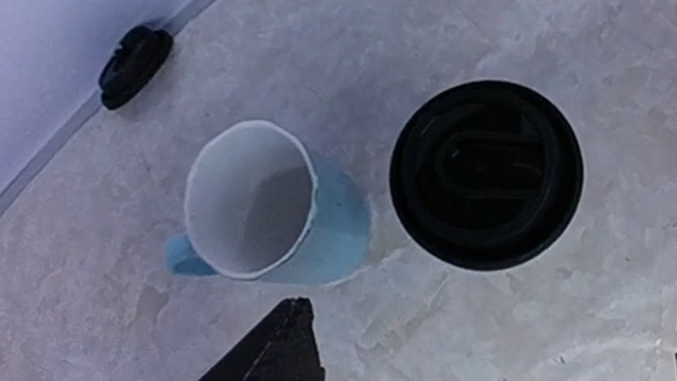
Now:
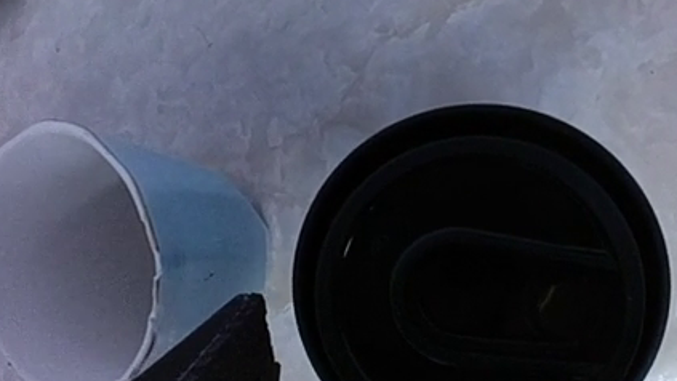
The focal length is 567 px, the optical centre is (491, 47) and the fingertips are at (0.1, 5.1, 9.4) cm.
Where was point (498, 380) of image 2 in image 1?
[496, 203]
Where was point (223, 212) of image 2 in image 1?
[345, 188]
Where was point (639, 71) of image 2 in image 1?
[603, 83]
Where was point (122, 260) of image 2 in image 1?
[283, 216]
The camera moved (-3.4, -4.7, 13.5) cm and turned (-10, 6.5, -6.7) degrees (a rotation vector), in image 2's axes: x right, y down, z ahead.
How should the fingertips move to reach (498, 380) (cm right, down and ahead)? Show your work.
Match in image 1: (496, 203)
Lens distortion: too large to triangulate
Depth by eye ~ 10.5 cm
Right of the camera ~ 0.2 cm
Down from the camera ~ 7.0 cm
From the fingertips = (right, down, depth) - fingertips = (0.2, 7.0, 10.5) - (0.1, 5.1, 9.4) = (0.1, 1.9, 1.1) cm
Between the fingers? no
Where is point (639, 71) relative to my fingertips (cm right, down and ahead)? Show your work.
Match in image 1: (603, 83)
Lens distortion: small
Without the rotation = (603, 83) rotated by (10, -6.5, 6.7) degrees = (538, -7)
Disparity in x = 538 - 639 = -101 px
Pixels from centre = 538 - 491 = 47 px
Depth = (focal length * move right - pixels from centre * move ahead) / disparity = (567 * (-3.4) - 47 * 13.5) / (-101) = (-1927.8 - 634.5) / (-101) = -2562.3 / (-101) = 25.4 cm
Right of the camera ~ 6.8 cm
Down from the camera ~ 1.1 cm
From the fingertips = (right, down, depth) - fingertips = (6.8, 1.1, 25.4) - (0.1, 5.1, 9.4) = (6.7, -4.0, 16.0) cm
Between the fingers? no
